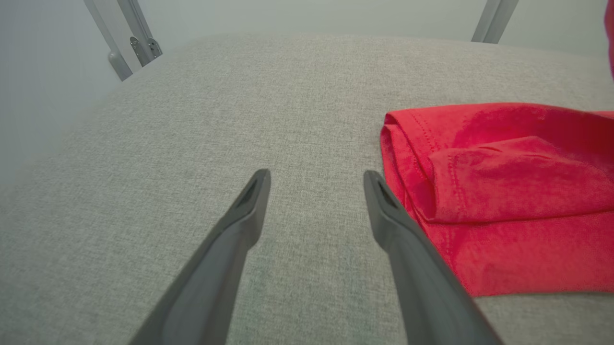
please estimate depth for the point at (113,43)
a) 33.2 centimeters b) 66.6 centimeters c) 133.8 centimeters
b
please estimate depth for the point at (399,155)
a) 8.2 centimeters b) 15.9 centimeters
b
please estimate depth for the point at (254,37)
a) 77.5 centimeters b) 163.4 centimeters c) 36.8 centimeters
c
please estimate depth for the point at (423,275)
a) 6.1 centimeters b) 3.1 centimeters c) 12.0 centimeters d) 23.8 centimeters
a
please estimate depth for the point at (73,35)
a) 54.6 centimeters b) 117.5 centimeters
a
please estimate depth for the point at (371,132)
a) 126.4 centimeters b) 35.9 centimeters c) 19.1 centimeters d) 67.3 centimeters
c
